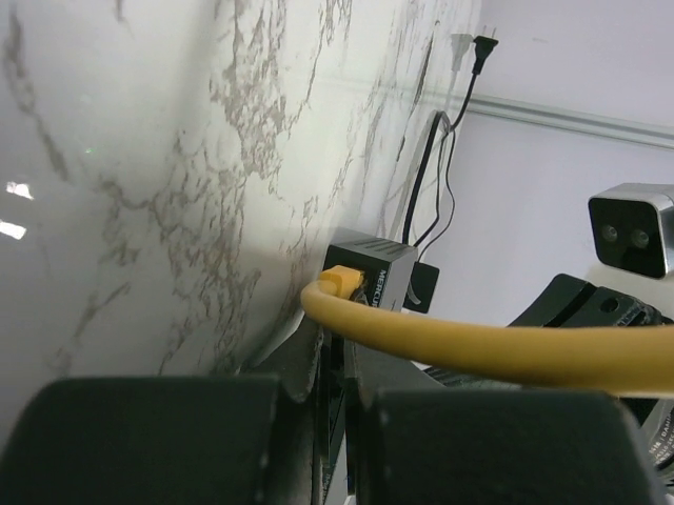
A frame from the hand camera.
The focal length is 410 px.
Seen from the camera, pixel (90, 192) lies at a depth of 5.3 cm.
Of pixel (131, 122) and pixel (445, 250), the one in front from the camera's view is pixel (131, 122).
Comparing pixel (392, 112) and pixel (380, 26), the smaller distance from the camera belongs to pixel (380, 26).
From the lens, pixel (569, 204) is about 74.9 cm away.
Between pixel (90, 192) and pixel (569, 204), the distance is 83.1 cm.
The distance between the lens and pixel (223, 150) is 7.9 cm.
